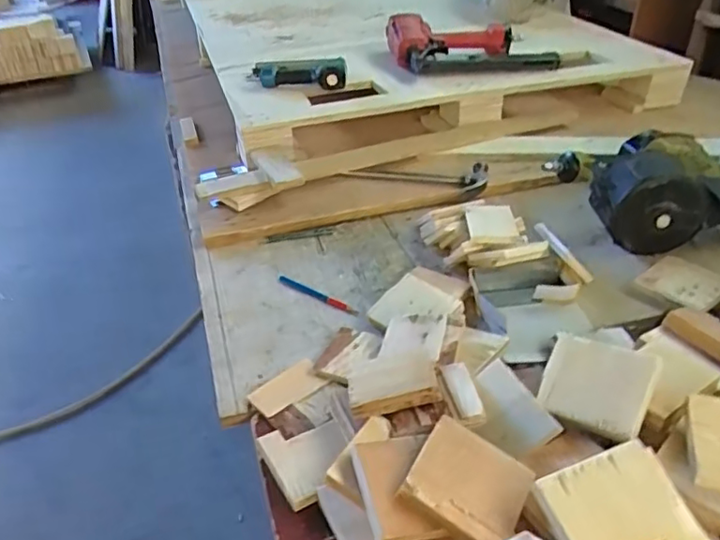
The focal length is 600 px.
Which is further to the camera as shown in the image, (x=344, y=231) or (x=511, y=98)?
(x=511, y=98)

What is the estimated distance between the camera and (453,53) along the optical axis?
124.1 cm

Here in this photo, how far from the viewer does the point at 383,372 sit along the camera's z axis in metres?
0.609

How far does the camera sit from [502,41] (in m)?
1.282

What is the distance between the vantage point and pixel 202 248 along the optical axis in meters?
0.901

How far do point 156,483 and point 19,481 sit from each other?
309 millimetres

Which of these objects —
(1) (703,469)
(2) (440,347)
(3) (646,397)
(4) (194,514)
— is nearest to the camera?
(1) (703,469)

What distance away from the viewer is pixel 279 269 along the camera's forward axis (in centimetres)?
86.3

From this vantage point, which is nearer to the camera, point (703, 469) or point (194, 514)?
point (703, 469)

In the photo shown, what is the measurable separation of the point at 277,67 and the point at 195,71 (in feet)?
1.474

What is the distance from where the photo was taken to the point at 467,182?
100.3cm

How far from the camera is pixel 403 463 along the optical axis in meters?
0.521

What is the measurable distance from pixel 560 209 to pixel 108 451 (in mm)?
1112

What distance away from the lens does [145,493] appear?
1306 mm

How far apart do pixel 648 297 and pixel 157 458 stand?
1066 millimetres

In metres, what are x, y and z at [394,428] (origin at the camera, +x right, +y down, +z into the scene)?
(0.031, 0.147, 0.563)

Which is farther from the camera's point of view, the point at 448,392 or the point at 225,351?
the point at 225,351

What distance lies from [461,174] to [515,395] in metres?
0.563

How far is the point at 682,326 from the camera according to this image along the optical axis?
2.269ft

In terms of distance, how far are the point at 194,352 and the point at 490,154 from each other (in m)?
0.924

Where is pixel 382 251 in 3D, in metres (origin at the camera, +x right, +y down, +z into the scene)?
(0.032, -0.027, 0.901)

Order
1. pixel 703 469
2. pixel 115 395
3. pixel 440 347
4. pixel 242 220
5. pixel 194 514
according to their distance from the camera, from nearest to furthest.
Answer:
1. pixel 703 469
2. pixel 440 347
3. pixel 242 220
4. pixel 194 514
5. pixel 115 395

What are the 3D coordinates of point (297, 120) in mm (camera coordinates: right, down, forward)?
(-110, -264, 1057)
